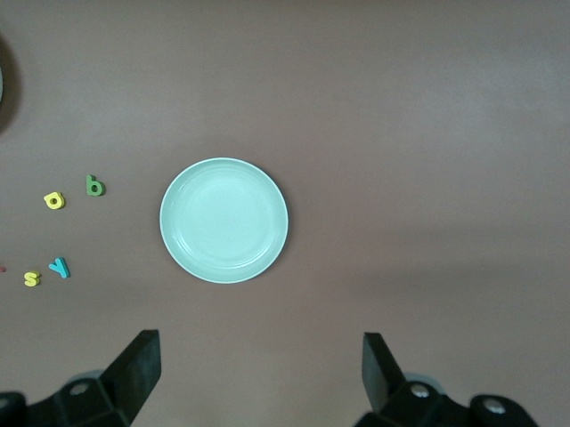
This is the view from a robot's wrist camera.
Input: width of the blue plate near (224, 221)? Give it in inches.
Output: 7.8 inches
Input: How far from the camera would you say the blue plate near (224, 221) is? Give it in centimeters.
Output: Depth: 55.4 centimeters.
